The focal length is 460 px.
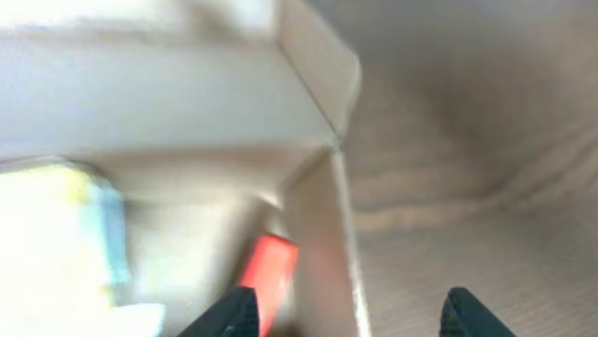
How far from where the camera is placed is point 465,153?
1.152 feet

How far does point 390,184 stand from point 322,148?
4.93 inches

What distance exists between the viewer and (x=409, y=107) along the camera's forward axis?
1.139ft

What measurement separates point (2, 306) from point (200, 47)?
0.557 ft

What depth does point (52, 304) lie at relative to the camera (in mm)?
163

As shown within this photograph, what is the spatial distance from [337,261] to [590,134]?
32.2 cm

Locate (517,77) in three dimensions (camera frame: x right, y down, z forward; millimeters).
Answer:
(196, -81, 388)

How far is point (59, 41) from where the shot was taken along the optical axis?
25.7cm

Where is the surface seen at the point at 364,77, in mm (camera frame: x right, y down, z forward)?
(50, -69, 343)

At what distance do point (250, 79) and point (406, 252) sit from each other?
16.2cm

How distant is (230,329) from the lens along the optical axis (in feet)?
0.264

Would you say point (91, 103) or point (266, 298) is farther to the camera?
point (266, 298)

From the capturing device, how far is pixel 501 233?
341 mm

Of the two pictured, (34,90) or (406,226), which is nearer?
(34,90)

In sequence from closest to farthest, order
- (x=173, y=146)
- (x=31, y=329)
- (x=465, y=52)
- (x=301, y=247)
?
(x=31, y=329)
(x=173, y=146)
(x=301, y=247)
(x=465, y=52)

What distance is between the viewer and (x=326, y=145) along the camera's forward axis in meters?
0.213

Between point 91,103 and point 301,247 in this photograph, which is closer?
point 91,103

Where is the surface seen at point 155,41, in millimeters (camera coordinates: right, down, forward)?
(-83, -74, 273)

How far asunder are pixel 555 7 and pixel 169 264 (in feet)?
1.394

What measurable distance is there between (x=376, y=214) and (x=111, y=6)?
213 mm

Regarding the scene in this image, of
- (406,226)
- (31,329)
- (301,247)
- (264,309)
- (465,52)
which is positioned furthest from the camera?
(465,52)

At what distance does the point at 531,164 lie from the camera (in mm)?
366

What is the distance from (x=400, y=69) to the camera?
0.355 metres
